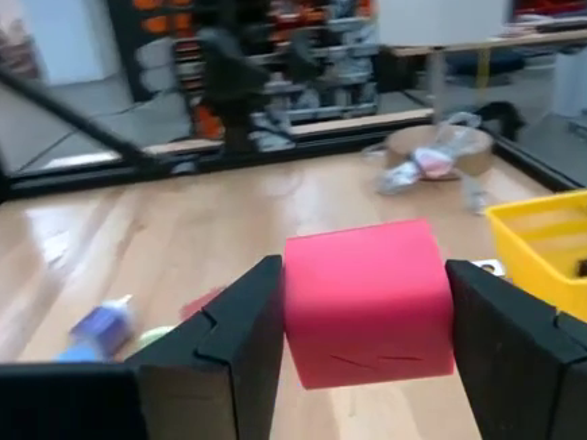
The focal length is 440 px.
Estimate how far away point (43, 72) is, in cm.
466.5
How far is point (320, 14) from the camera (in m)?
2.101
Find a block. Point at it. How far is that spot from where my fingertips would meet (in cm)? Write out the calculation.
Where the fingertips would meet: pixel (362, 273), depth ≈ 10.9 cm
Block: pixel (367, 303), depth ≈ 9.7 cm
Ahead = object depth − fingertip depth = 9.7 − 10.9 = -1.2 cm
Right of the fingertips ≈ 0.0 cm
Down from the fingertips ≈ 0.5 cm
Distance = √(ahead² + right² + down²) = √((-1.2)² + 0.0² + 0.5²) = 1.3 cm
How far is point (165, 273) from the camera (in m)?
0.430
